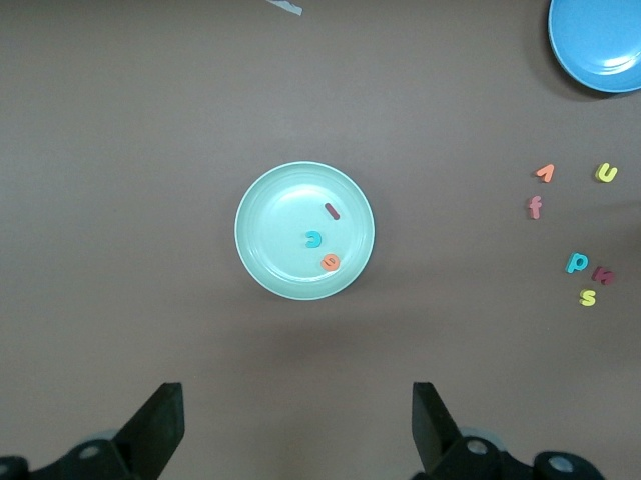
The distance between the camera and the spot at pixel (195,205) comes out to 57.0 cm.
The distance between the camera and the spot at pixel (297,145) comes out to 55.9 cm.
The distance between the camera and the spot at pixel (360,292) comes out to 58.6 cm.
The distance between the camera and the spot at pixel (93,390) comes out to 60.7 cm.
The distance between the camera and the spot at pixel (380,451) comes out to 61.9 cm.
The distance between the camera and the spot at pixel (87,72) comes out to 54.5 cm.
